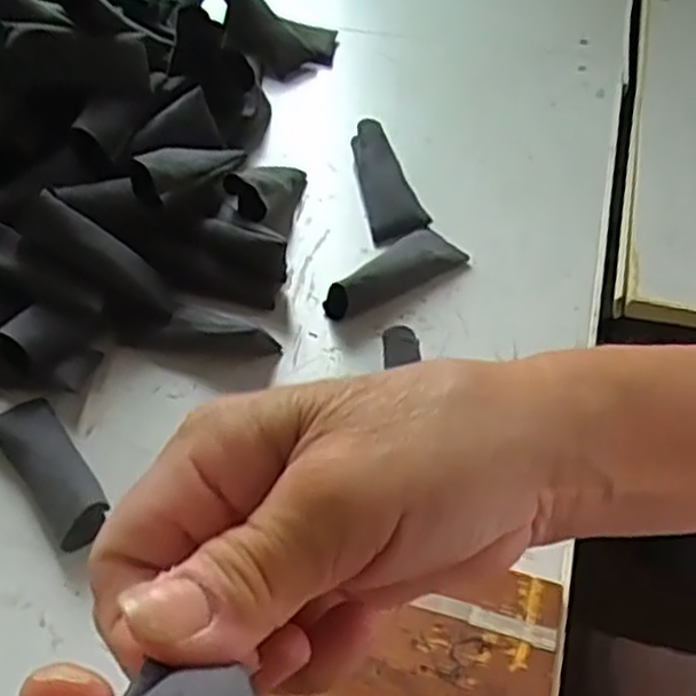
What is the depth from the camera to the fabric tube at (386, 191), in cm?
61.1
